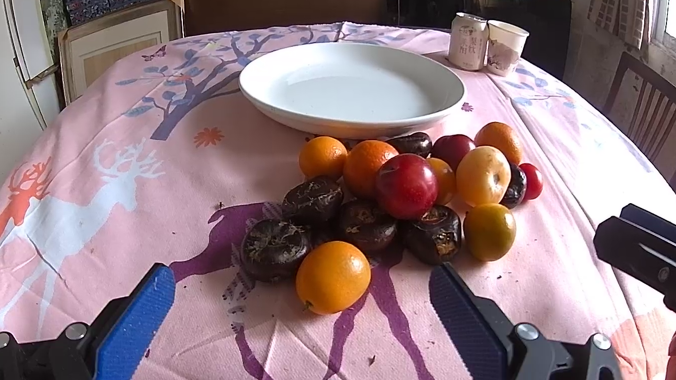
- The round orange fruit at [334, 274] — how wide is it in reality?
- Somewhere near 3.9 centimeters.
- How far into the scene is the round orange fruit at [334, 274], counting from the camera?
- 14.5 centimeters from the camera.
- what is distance of the dark brown fruit at [432, 238] to the camera
- Roughly 17.0 centimeters.
- What distance is there between the dark brown fruit at [432, 238] and the white plate at [348, 90]?
- I get 23.7 centimeters.
